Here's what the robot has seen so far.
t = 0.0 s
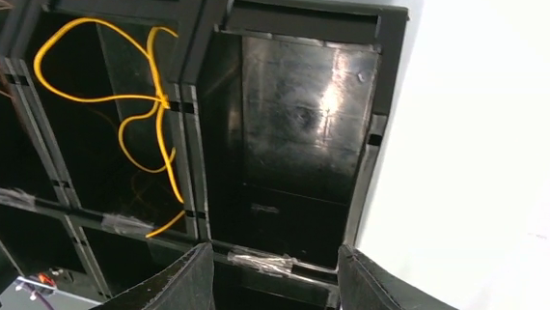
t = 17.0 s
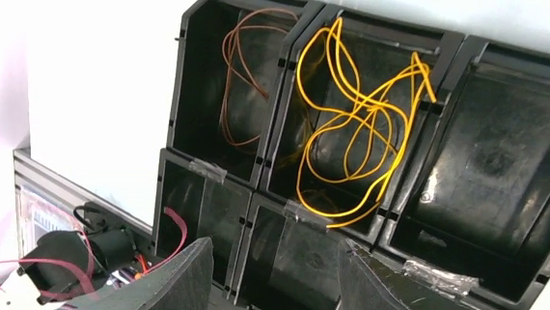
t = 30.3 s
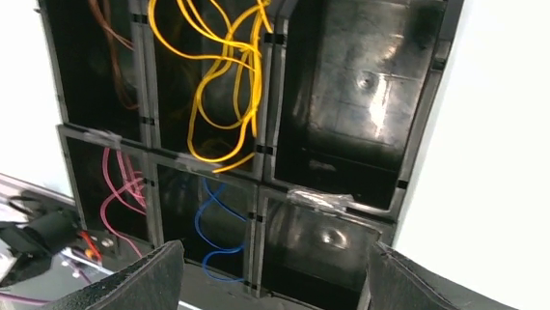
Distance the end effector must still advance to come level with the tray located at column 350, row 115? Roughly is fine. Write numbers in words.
twenty-one centimetres
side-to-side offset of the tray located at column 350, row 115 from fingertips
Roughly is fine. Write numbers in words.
right seven centimetres
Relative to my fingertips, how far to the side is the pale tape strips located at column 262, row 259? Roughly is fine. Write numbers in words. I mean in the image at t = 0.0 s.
left one centimetre
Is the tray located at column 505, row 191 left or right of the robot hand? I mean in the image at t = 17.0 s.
right
